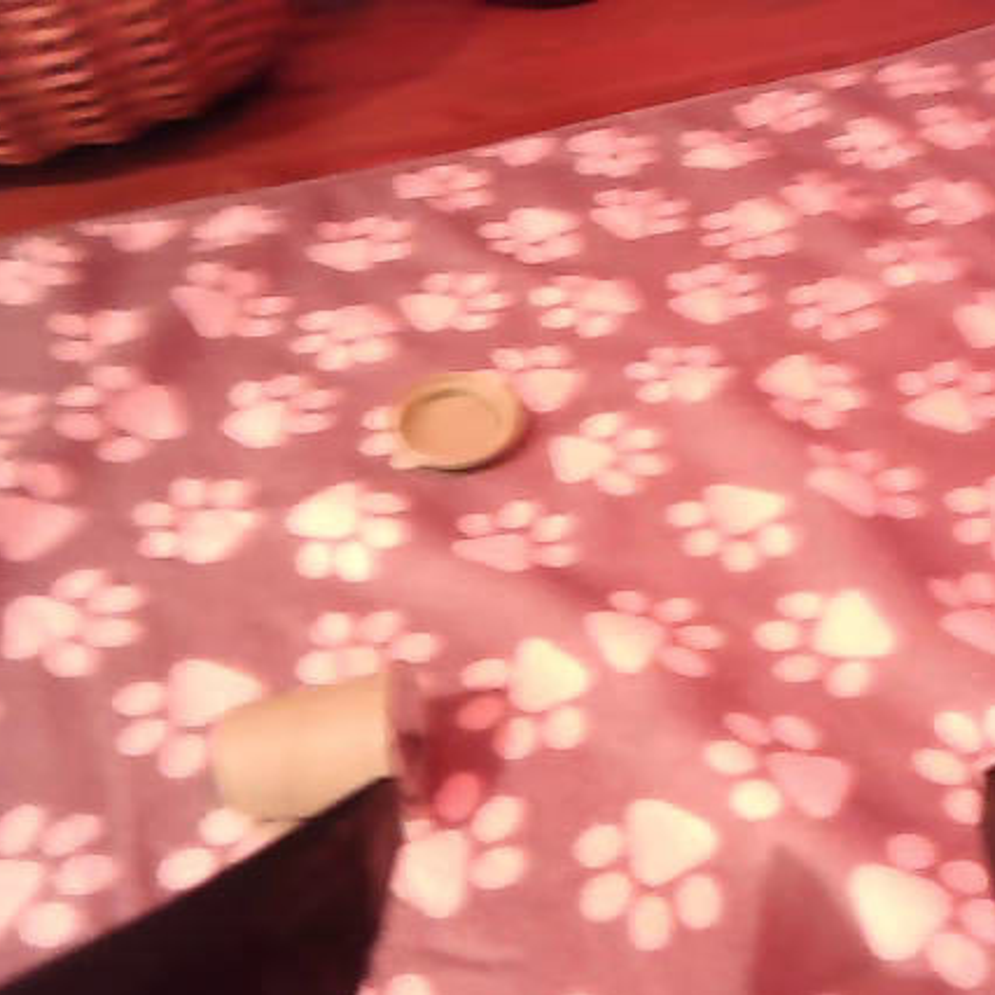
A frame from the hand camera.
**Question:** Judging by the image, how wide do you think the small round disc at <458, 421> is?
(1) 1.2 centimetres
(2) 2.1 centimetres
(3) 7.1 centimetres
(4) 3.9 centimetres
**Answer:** 4

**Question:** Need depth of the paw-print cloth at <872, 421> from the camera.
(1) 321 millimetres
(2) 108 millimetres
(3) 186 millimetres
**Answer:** 1

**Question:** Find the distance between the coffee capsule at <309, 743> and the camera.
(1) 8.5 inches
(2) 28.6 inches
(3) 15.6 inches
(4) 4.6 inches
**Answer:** 1

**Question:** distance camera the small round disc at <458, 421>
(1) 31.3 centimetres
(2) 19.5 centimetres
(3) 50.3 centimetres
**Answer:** 1

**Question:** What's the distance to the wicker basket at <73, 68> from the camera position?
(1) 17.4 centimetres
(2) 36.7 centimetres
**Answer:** 2

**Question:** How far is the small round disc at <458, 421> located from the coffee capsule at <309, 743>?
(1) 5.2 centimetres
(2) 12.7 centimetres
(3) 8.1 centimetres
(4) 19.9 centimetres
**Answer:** 2

